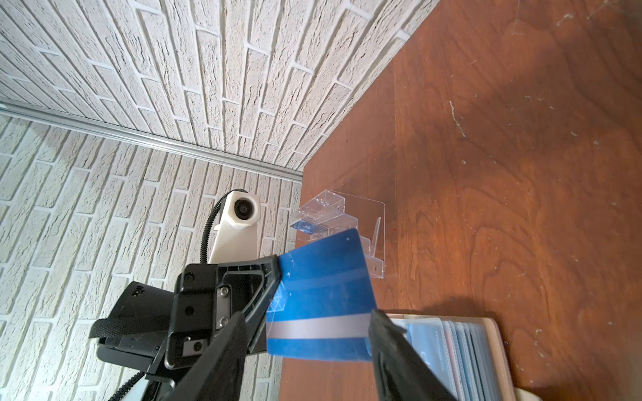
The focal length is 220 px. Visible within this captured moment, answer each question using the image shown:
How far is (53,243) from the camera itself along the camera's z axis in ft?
2.082

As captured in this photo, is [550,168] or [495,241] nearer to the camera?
[550,168]

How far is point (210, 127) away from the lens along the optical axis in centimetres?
68.8

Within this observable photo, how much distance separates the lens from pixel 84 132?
28.65 inches

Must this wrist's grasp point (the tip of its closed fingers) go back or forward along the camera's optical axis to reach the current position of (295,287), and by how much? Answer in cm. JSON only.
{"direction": "forward", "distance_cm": 4.8}

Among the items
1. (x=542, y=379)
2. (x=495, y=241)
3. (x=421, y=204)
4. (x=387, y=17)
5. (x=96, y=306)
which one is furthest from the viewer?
(x=96, y=306)

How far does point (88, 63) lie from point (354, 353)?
2.461ft

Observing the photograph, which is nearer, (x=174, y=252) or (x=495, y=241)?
(x=495, y=241)

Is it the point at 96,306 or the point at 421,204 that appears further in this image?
the point at 96,306

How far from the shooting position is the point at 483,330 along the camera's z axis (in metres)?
0.177

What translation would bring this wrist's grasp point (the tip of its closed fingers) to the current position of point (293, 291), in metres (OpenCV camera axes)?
(-0.011, 0.006, 0.048)

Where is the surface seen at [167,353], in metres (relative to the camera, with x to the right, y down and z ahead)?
(-0.110, 0.113, 0.174)

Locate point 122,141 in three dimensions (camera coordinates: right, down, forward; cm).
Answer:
(-62.7, -17.4, 75.4)

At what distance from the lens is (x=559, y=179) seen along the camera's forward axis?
0.155 meters

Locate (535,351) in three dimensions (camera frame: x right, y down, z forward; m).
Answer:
(0.154, 0.098, 0.153)

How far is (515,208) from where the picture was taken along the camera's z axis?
17.7cm

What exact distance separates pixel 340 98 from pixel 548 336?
47.1 centimetres

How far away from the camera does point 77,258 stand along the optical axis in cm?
64.2

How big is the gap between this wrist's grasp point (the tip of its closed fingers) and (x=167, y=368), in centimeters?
16.4

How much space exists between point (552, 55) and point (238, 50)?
0.447 meters

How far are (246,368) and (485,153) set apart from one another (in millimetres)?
813

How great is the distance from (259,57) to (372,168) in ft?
0.977

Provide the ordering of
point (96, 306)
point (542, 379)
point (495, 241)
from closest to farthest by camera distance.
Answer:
point (542, 379), point (495, 241), point (96, 306)

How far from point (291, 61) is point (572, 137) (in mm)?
411

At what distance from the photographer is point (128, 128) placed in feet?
2.495

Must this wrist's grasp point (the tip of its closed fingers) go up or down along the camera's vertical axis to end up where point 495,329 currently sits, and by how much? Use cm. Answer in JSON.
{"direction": "down", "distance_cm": 4.4}

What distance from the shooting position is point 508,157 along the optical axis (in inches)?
7.41
